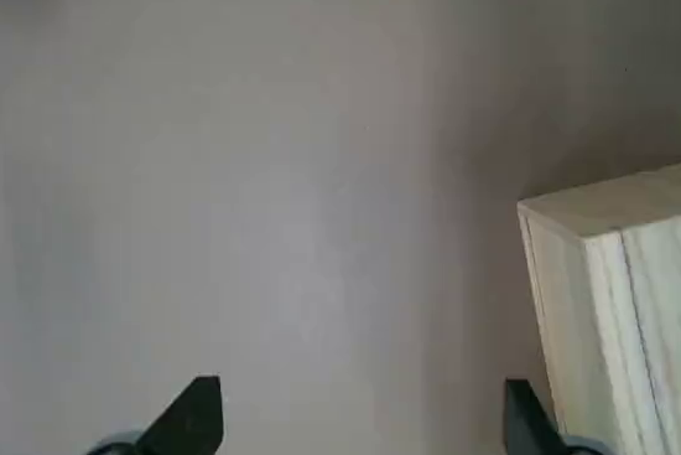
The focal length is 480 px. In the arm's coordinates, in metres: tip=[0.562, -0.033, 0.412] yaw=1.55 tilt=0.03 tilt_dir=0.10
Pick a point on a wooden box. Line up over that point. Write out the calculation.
Wooden box: pixel (663, 299)
Going straight down, the gripper lands at: (388, 218)
Gap right in the picture ≈ 0.210 m
Gap up in the picture ≈ -0.033 m
Picture right, in the arm's axes = (cos(yaw), sin(yaw)) = (cos(1.55), sin(1.55)) = (0.021, 1.000)
Picture up, in the arm's axes = (-sin(yaw), cos(yaw)) = (-1.000, 0.021)
Move = gap right × picture right + gap up × picture up = 0.210 × (0.021, 1.000) + (-0.033) × (-1.000, 0.021) = (0.037, 0.209) m
Target = tip + move = (0.562, -0.033) + (0.037, 0.209) = (0.599, 0.176) m
Length of the move = √(0.037² + 0.209²) = 0.212 m
Lined up already (within 0.02 m)? 0.212 ≥ 0.02, so no
